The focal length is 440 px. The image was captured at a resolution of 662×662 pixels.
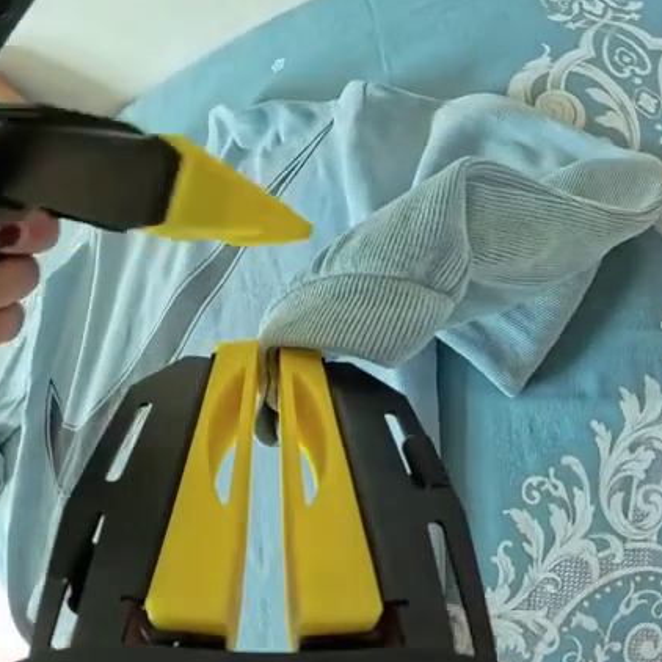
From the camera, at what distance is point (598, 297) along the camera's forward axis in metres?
0.305

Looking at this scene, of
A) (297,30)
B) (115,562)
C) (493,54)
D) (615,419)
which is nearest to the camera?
(115,562)

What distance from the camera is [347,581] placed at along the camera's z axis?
63mm

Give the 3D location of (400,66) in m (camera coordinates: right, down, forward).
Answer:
(0.090, -0.311, 0.473)

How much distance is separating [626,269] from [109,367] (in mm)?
659

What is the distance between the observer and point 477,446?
12.83 inches

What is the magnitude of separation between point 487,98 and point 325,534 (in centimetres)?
42.5

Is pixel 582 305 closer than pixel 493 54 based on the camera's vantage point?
Yes

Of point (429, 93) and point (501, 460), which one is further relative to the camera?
point (429, 93)

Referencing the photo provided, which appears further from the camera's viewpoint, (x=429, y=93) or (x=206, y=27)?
(x=206, y=27)

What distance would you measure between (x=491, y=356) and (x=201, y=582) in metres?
0.289

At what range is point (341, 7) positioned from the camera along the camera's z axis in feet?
1.843

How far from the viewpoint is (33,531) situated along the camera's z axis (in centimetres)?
60.2

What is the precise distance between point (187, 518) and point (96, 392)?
0.654m

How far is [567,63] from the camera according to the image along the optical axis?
0.365 meters

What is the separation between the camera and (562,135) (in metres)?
0.337

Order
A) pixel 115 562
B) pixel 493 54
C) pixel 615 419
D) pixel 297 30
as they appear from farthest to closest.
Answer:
pixel 297 30 > pixel 493 54 > pixel 615 419 > pixel 115 562

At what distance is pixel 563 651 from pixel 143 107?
3.507ft

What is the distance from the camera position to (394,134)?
44.1 centimetres

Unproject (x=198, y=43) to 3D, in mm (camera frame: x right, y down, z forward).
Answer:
(-238, -563, 730)

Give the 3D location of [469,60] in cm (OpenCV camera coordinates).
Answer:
(15.9, -29.4, 42.6)

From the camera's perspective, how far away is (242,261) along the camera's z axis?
0.520 meters

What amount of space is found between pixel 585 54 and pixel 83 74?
0.951 meters
